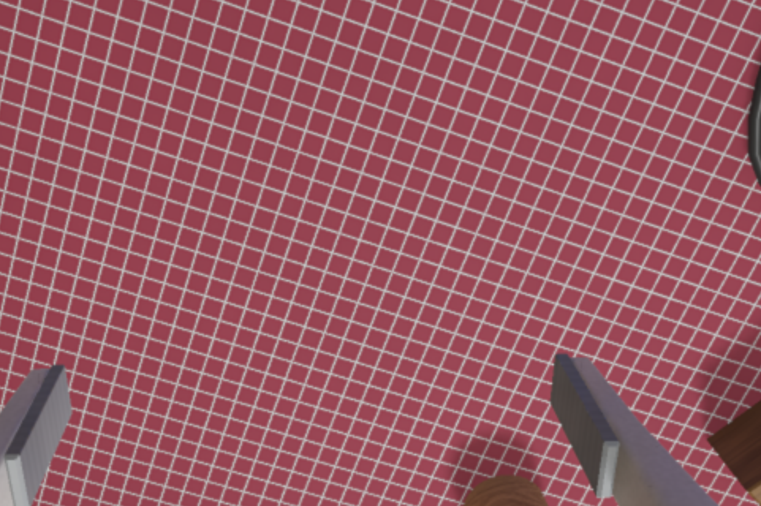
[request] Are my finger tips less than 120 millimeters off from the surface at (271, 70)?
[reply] no
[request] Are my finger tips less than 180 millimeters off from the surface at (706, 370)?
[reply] no
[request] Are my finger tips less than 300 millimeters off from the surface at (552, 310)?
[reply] yes
